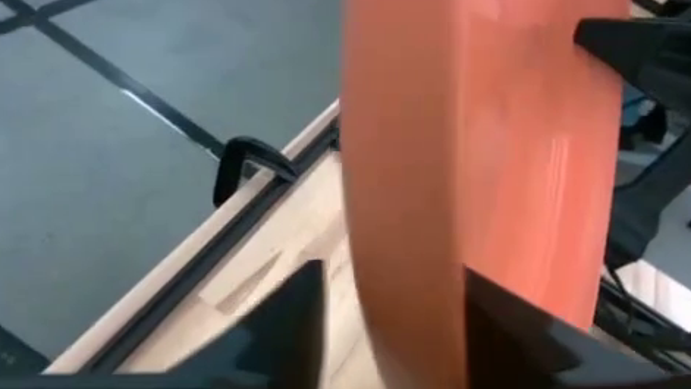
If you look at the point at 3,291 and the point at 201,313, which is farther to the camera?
the point at 3,291

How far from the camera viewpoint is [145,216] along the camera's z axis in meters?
1.55

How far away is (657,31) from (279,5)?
8.862ft

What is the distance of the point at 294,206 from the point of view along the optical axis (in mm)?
622

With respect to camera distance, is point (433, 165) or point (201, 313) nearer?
point (433, 165)

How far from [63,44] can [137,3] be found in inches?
19.05

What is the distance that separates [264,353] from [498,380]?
37 mm

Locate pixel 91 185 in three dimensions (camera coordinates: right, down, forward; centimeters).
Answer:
(-84.6, -2.9, 155.6)

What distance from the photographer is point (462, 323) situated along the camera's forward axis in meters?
0.08

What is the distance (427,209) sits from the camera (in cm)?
7.8

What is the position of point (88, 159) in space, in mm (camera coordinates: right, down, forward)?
(-892, -122, 1620)

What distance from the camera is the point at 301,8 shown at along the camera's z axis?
2.75 m

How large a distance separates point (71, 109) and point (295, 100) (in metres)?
0.92

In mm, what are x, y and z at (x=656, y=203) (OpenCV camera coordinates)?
(356, 10, 548)

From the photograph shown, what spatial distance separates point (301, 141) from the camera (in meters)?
0.68

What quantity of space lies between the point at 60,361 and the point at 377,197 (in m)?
0.45

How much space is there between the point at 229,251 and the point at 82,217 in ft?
3.81

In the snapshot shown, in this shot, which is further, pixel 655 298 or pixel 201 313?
pixel 655 298

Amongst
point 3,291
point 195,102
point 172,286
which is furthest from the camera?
point 195,102

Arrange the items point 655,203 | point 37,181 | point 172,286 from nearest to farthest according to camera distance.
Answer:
point 172,286, point 655,203, point 37,181

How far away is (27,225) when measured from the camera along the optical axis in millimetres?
1404

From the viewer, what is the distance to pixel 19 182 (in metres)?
1.48

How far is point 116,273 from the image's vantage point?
55.14 inches
